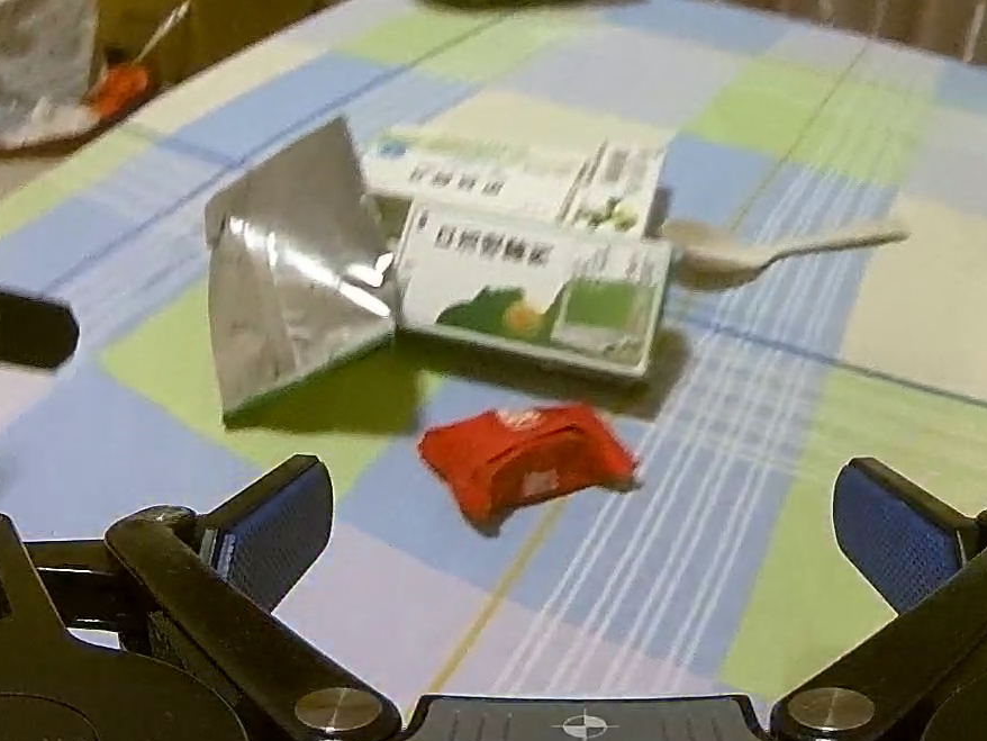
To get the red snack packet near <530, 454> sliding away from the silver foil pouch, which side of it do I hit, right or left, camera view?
left

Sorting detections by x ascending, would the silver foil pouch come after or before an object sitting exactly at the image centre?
before

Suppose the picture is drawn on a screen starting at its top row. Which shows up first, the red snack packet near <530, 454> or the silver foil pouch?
the silver foil pouch

